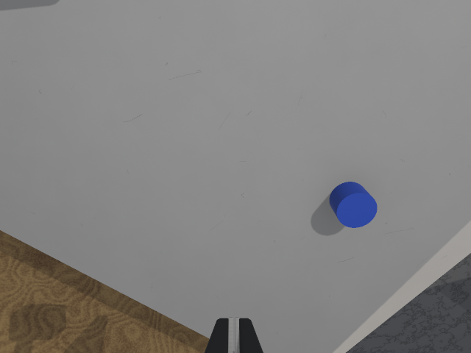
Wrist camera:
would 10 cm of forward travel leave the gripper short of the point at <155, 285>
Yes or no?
yes
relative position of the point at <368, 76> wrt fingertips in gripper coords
9.4 cm right / 7.9 cm up / 13.7 cm forward
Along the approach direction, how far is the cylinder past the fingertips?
about 11.8 cm
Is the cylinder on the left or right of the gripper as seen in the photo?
right
